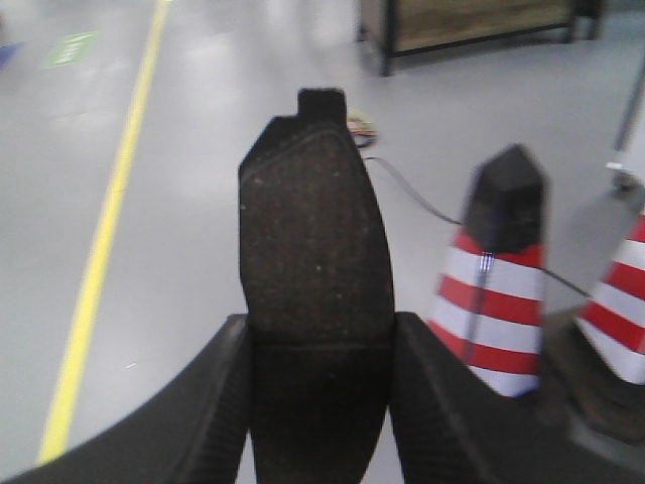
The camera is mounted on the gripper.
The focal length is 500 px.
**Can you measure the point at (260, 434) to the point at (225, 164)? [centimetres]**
211 cm

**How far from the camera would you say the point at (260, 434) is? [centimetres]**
13 cm

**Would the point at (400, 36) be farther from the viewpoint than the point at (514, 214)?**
Yes

